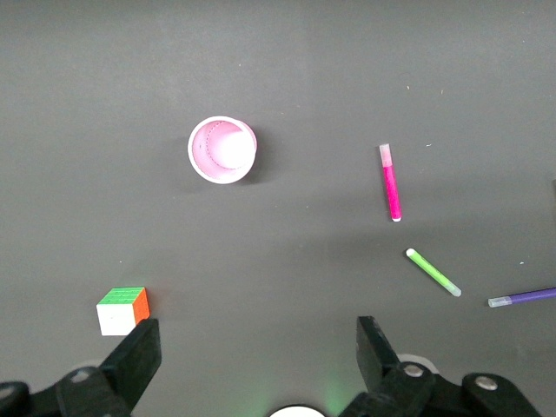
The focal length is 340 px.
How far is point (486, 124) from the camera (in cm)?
53.9
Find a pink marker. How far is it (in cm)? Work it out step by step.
Pixel: (385, 148)
Edge pixels: (384, 144), (397, 221)
Apparent size = √((397 - 384)² + (221 - 144)²) = 78 px
True size ≈ 13.2 cm
Distance = focal length × true size / apparent size = 340 × 13.2 / 78 = 57.5 cm
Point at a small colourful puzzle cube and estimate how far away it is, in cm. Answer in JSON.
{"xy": [124, 306], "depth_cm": 55.8}
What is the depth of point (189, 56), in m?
0.509
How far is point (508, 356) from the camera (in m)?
0.657
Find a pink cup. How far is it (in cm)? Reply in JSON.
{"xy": [222, 142], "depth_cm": 54.0}
